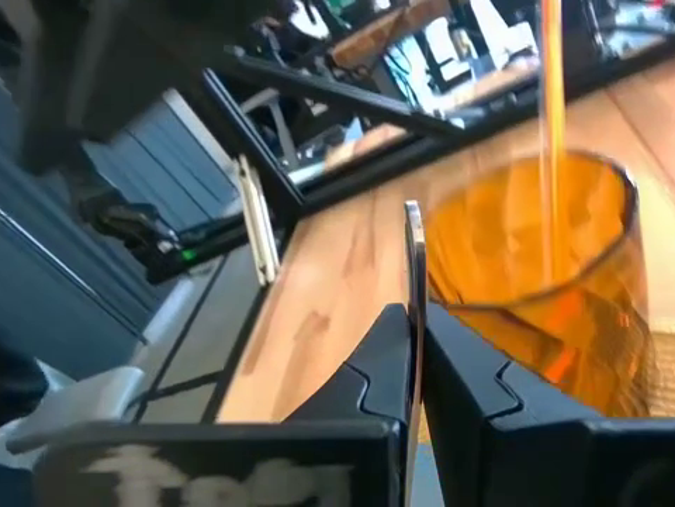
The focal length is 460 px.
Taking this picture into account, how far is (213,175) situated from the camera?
3740 mm

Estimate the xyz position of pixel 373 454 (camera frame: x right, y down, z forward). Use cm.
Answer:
(0.3, 1.5, 3.4)

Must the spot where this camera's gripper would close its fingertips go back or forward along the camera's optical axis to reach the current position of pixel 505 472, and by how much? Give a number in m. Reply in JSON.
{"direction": "back", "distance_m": 0.053}

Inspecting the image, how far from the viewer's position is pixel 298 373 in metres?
0.367

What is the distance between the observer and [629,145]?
0.339 m

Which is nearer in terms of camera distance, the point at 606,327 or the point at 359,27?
the point at 606,327

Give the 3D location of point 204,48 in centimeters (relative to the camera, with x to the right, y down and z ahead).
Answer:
(-4.3, -6.7, 15.3)

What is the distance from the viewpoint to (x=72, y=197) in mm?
621

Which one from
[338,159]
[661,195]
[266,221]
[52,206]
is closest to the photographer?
[661,195]

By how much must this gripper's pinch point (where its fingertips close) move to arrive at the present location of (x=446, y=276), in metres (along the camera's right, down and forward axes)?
(0.026, -0.008, 0.085)

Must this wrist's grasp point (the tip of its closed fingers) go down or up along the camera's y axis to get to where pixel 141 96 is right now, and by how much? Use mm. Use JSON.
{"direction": "up", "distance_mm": 65}

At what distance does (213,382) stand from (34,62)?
2.004m

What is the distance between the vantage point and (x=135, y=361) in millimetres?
2682

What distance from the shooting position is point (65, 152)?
0.564 feet

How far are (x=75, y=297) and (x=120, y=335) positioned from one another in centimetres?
31.8

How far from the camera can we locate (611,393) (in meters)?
0.170

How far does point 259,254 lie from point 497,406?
0.477m

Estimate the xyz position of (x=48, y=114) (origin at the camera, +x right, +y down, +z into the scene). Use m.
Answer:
(-0.102, -0.049, 0.170)

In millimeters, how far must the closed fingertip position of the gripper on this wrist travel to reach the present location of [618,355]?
100

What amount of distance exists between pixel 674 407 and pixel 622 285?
0.095 m

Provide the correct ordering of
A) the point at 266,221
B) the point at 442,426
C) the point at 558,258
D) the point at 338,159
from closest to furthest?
the point at 442,426 < the point at 558,258 < the point at 266,221 < the point at 338,159

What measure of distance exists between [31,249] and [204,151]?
1583mm

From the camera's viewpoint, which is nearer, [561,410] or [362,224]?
[561,410]

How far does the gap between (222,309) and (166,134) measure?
159.6cm

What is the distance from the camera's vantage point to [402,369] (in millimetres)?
72

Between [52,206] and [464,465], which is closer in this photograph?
[464,465]

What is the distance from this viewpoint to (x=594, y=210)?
174mm
